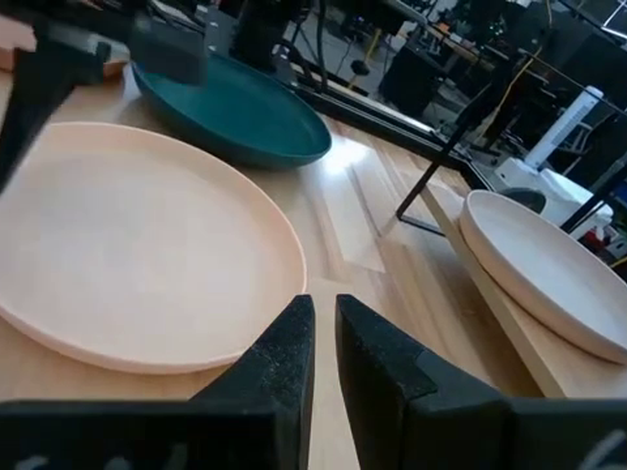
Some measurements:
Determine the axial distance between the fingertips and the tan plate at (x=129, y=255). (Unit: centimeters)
It's 12.0 centimeters.
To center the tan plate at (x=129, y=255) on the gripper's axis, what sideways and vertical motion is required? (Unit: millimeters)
You'd move 98 millimeters left and 36 millimeters down.
